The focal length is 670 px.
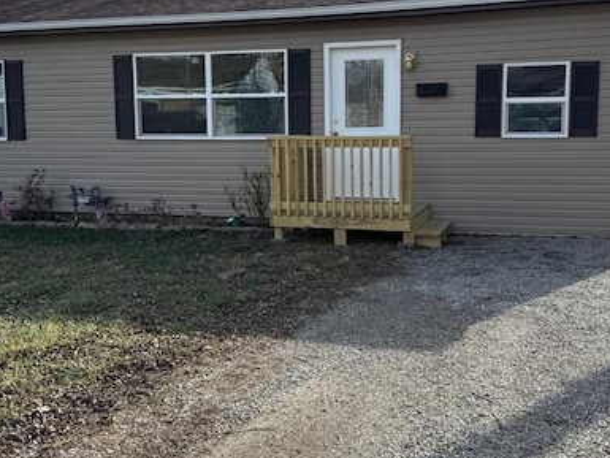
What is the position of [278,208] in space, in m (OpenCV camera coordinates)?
(-0.28, -0.23, 7.10)

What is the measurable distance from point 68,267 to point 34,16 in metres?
4.10

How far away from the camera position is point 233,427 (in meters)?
2.96

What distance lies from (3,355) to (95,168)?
17.0ft

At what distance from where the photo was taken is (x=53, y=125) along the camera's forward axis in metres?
8.73

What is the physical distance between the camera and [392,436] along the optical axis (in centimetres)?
285

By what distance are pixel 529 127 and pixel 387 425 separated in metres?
5.09

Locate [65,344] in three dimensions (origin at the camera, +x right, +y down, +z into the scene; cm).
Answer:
(-140, 67, 400)

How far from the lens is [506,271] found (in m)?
5.71

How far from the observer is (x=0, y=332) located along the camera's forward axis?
4.24m

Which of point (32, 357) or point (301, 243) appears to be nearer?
point (32, 357)

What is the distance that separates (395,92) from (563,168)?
6.63 feet

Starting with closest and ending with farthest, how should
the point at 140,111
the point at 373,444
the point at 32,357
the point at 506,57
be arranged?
1. the point at 373,444
2. the point at 32,357
3. the point at 506,57
4. the point at 140,111

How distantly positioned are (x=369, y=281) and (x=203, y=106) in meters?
3.78

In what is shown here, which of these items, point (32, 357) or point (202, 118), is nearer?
point (32, 357)

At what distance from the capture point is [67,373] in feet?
11.7

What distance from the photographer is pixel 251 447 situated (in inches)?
109

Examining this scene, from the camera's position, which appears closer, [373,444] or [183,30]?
[373,444]

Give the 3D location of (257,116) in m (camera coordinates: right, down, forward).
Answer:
(-0.58, -1.37, 8.05)

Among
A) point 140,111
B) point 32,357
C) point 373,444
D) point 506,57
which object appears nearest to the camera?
point 373,444

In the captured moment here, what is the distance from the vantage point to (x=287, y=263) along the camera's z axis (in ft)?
20.1

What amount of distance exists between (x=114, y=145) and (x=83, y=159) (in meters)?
0.50

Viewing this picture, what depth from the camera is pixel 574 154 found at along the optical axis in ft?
23.0
